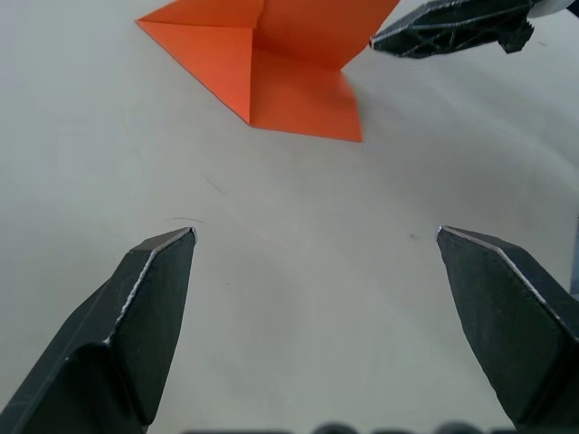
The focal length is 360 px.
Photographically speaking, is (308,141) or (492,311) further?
(308,141)

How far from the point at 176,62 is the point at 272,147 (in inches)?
3.53

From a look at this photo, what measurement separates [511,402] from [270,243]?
13.2 centimetres

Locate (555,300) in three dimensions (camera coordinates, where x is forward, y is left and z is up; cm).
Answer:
(6.2, -4.7, -1.5)

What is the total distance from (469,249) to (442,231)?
0.048ft

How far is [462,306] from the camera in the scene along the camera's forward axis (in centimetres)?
8.8

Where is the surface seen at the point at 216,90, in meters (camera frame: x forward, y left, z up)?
(0.227, 0.047, 0.080)

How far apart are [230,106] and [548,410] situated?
0.211 meters

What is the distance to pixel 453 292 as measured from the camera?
9.4 centimetres

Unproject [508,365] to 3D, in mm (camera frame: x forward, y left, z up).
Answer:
(70, -44, -30)

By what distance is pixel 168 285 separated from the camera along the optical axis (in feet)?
0.260

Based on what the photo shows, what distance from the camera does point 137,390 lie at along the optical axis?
64 mm

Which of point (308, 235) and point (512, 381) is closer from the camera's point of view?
point (512, 381)

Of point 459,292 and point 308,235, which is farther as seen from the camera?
point 308,235

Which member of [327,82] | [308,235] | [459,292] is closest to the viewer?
[459,292]

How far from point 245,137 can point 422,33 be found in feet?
0.399

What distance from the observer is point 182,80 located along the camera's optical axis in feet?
0.757

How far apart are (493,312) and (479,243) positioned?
0.015m

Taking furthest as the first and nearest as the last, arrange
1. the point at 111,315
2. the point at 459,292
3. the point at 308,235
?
the point at 308,235 → the point at 459,292 → the point at 111,315

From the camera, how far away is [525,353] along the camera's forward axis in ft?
0.214

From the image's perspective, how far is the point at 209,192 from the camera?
0.193 meters

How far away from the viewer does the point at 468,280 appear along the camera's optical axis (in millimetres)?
85

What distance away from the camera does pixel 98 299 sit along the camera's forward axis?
64 mm
